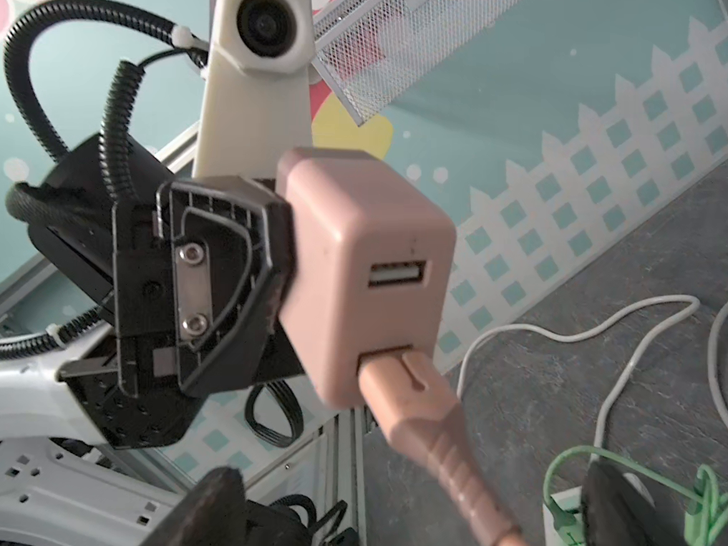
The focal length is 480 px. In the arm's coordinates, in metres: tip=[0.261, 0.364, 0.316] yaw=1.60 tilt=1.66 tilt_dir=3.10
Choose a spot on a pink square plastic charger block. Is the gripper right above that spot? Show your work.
Pink square plastic charger block: at (364, 252)
Going straight down, the gripper lands: below the picture
Offset right in the picture ≈ 0.019 m
Offset up in the picture ≈ 0.008 m
Picture right, in the arm's axes = (cos(yaw), sin(yaw)) = (cos(1.60), sin(1.60)) = (-0.029, 1.000)
Picture up, in the arm's axes = (-sin(yaw), cos(yaw)) = (-1.000, -0.029)
Move = offset right × picture right + offset up × picture up = 0.019 × (-0.029, 1.000) + 0.008 × (-1.000, -0.029) = (-0.009, 0.019) m
New position = tip + move = (0.261, 0.364) + (-0.009, 0.019) = (0.252, 0.383) m
Distance to move = √((-0.009)² + 0.019²) = 0.021 m
Lined up (within 0.02 m)? 0.021 ≥ 0.02, so no
